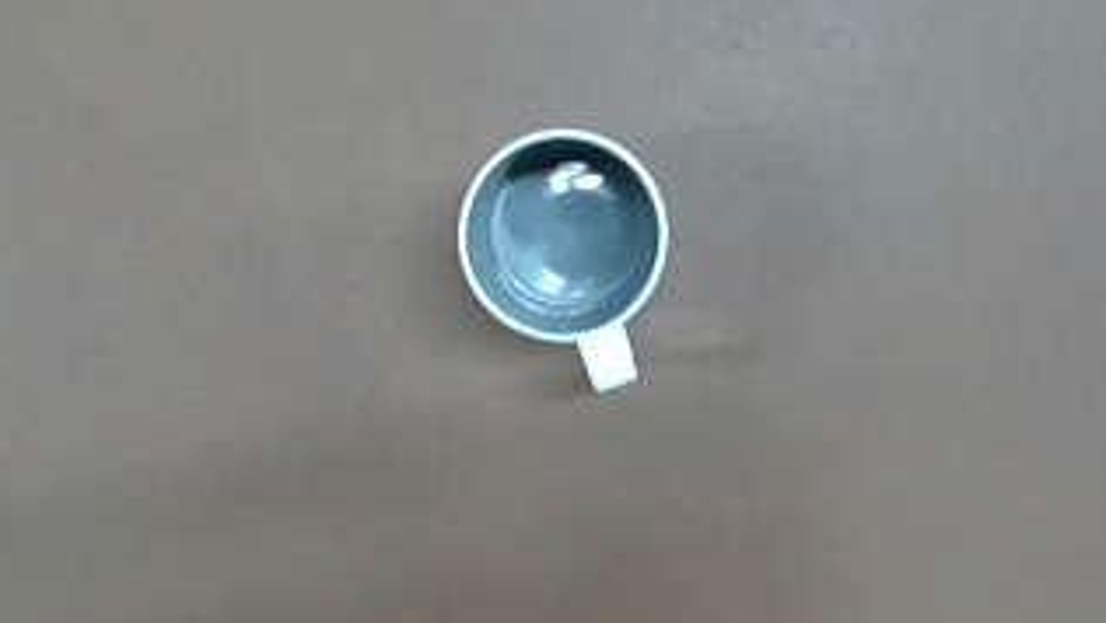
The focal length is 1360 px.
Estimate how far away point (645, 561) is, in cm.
63.9
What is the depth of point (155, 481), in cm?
64.7
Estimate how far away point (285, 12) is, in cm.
61.1
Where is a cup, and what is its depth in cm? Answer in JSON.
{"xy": [561, 225], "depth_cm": 58.5}
